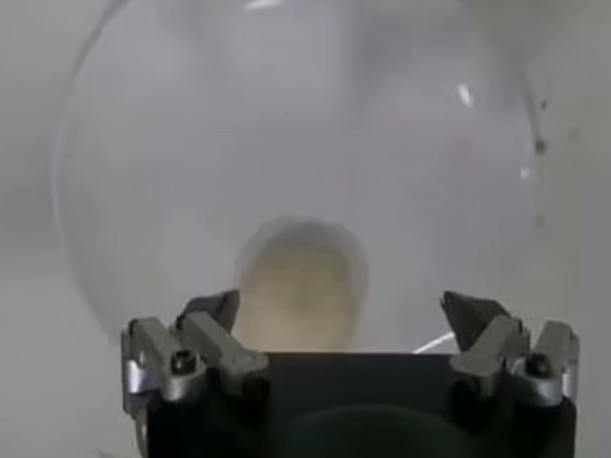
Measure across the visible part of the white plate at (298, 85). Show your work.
Physical size ≈ 30.8 cm
Opposite edges: (63, 124), (533, 153)
Size in the image = √((533 - 63)² + (153 - 124)²) = 471 px
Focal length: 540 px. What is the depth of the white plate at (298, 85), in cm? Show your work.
Distance from the camera = focal length × physical size / size in the image = 540 × 30.8 / 471 = 35.3 cm
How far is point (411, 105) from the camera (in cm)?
36.7
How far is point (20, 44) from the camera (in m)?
0.341
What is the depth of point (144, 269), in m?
0.351
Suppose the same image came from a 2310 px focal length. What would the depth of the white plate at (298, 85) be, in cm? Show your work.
Distance from the camera = focal length × physical size / size in the image = 2310 × 30.8 / 471 = 151.1 cm
